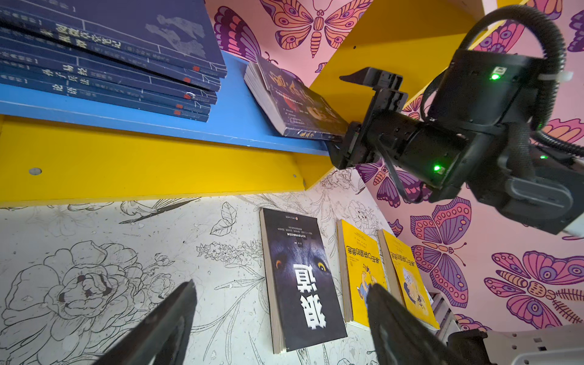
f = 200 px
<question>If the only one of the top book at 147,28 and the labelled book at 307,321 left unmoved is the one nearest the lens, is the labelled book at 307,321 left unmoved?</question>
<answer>No.</answer>
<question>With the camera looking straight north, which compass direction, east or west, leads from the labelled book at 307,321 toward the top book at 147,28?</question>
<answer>West.</answer>
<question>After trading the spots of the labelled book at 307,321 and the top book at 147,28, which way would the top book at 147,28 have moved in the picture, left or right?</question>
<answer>Right.</answer>
